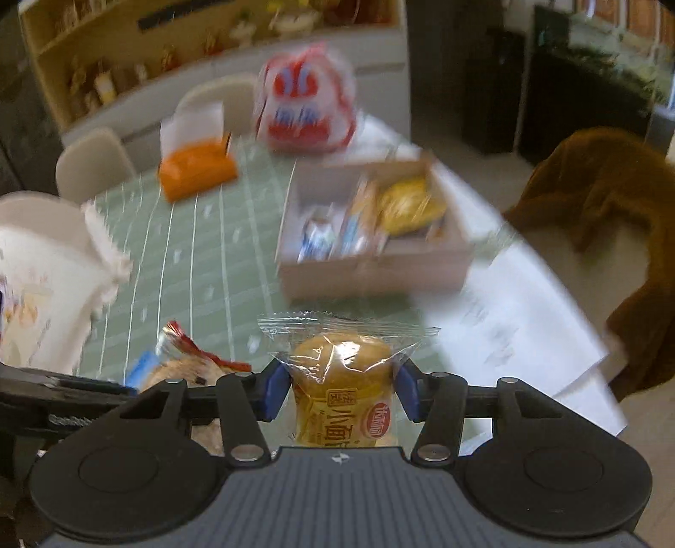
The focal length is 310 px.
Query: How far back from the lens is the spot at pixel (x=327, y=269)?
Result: 31.8 cm
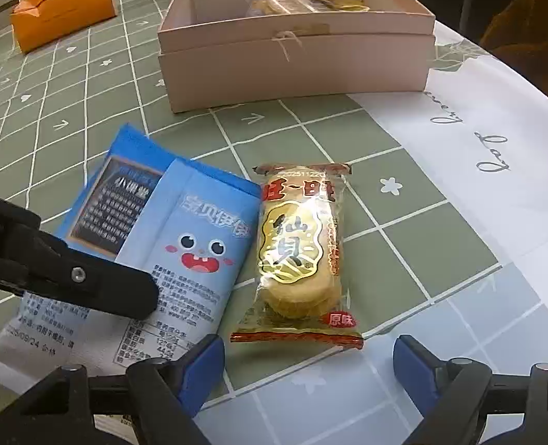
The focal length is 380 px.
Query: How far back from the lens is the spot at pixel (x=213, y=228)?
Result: 18.3 cm
